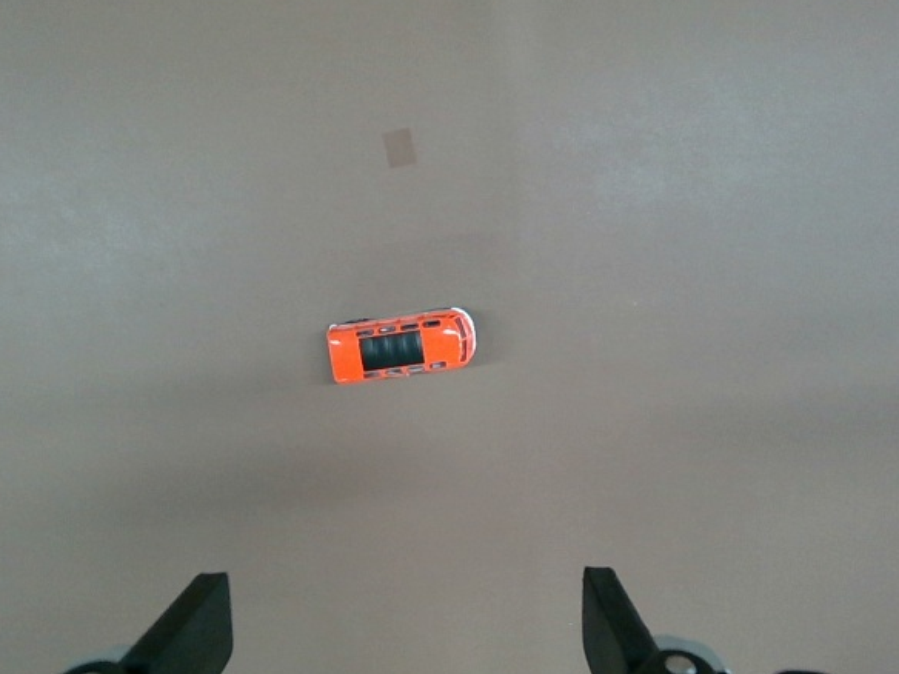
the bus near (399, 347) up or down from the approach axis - up
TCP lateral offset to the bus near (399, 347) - 1.2 inches left
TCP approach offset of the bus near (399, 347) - 12.7 inches
